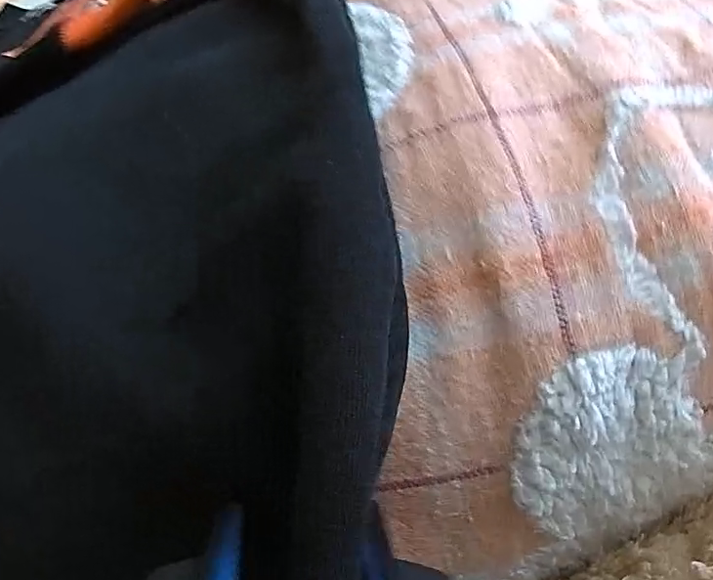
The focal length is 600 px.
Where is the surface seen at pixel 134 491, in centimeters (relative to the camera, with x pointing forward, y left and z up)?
(11.4, 4.6, -4.1)

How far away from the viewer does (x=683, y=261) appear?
0.364 ft

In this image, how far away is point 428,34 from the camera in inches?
6.46

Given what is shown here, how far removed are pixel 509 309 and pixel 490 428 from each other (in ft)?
0.078

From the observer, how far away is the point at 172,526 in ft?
0.366

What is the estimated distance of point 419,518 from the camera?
115mm

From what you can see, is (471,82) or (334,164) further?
(471,82)

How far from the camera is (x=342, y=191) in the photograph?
12.0cm

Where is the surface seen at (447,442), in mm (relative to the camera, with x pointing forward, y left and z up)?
(115, -18, -30)

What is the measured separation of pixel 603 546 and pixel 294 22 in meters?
0.164

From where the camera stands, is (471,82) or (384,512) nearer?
(384,512)

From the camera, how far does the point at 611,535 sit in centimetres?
11.1

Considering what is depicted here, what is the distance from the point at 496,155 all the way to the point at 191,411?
86mm

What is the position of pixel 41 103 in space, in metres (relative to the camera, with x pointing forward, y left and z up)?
(0.222, 0.131, 0.084)

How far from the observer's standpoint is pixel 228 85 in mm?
165

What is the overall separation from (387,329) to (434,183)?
0.135ft

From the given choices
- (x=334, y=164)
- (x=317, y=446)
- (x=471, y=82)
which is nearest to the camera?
(x=317, y=446)

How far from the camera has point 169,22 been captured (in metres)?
0.226

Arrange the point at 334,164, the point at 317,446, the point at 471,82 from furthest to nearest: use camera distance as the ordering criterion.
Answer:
the point at 471,82 > the point at 334,164 > the point at 317,446

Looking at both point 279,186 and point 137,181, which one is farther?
point 137,181

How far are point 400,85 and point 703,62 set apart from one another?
3.28 inches

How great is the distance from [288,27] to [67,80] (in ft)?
0.423

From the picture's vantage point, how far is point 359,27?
183mm
